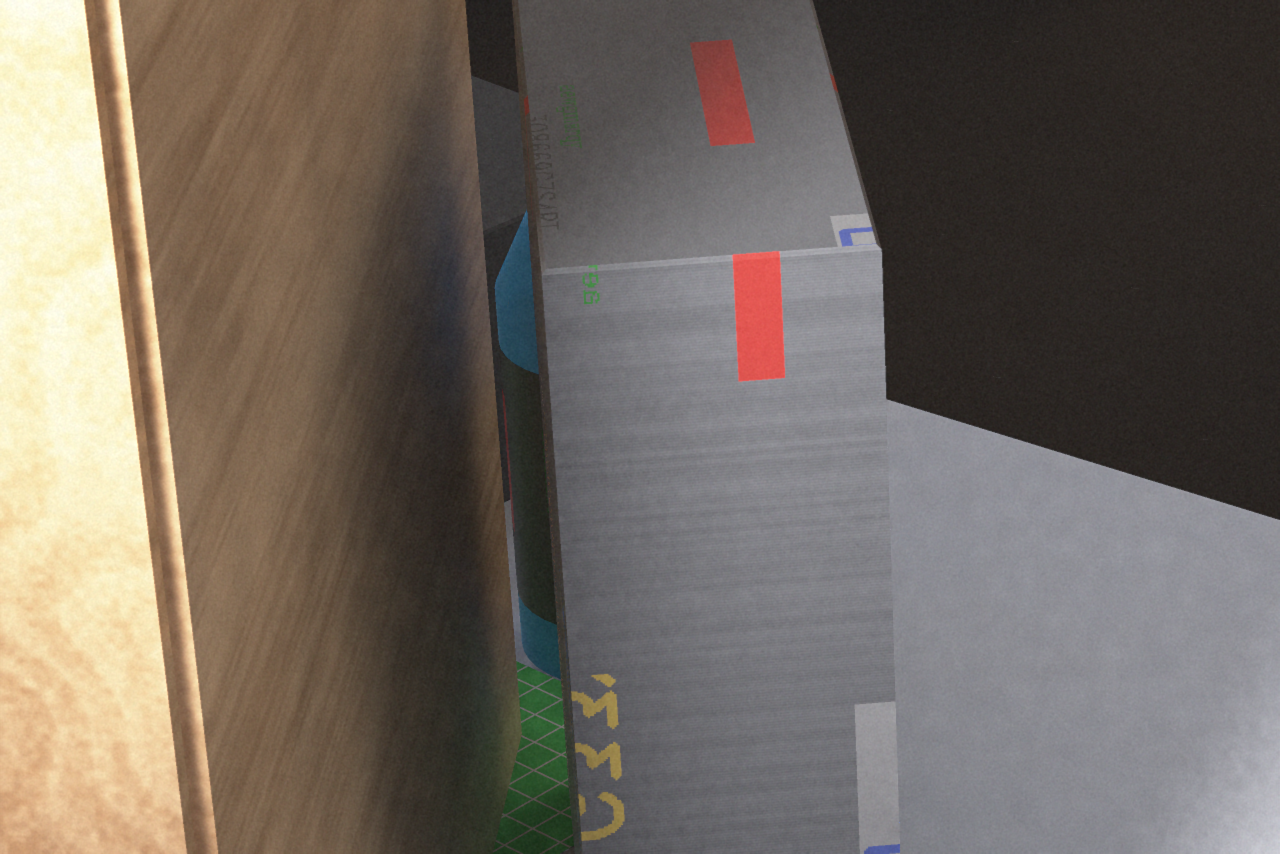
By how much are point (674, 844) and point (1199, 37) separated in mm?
3111

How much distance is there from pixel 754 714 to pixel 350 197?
11.9 centimetres

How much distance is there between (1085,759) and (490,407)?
15.8cm

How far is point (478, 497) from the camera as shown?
0.921 meters

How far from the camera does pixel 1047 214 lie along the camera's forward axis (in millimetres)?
3492

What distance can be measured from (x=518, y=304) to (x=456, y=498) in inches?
3.53

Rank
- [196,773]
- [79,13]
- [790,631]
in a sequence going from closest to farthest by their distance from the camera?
1. [79,13]
2. [196,773]
3. [790,631]

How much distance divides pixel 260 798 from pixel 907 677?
0.334 meters

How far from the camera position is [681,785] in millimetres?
772

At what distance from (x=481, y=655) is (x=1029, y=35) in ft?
9.754

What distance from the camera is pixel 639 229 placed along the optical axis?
738mm

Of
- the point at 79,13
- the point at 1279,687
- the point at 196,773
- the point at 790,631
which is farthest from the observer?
the point at 1279,687

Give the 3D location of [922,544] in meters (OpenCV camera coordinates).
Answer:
(0.071, 0.029, 1.058)

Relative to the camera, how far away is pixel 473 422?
91.5 centimetres

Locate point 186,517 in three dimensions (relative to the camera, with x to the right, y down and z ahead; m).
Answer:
(-0.068, 0.014, 0.637)

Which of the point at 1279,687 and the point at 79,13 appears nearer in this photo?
the point at 79,13

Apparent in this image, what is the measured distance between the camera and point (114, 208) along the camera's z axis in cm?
60.7

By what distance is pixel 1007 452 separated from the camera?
1100 mm

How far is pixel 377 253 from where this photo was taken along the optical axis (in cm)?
79.9

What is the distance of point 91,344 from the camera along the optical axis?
2.014ft

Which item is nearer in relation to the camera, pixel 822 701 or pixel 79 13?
pixel 79 13

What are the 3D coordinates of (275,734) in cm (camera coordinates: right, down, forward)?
(-6.1, 5.1, 70.3)

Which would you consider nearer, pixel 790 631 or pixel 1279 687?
pixel 790 631
